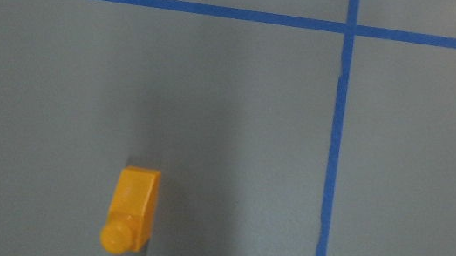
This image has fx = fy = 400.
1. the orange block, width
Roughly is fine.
My estimate is 4cm.
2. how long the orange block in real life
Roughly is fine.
Probably 7cm.
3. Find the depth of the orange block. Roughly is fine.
33cm from the camera.
